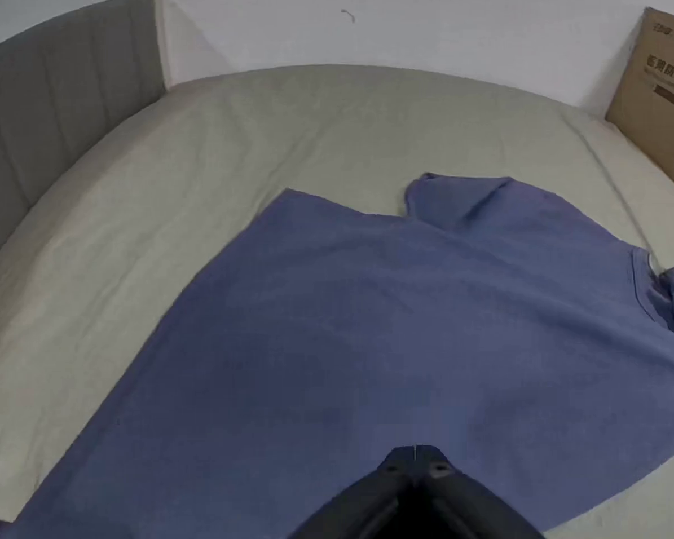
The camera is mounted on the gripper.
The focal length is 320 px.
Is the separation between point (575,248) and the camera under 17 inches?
Yep.
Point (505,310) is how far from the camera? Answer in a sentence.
It's about 9.1 inches away.
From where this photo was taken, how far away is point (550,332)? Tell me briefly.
Close to 8.4 inches.
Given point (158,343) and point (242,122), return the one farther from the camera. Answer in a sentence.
My answer is point (242,122).
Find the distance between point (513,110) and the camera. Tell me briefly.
Approximately 24.5 inches.
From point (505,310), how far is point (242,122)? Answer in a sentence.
They're about 20.3 inches apart.
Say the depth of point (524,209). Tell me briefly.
About 12.7 inches from the camera.
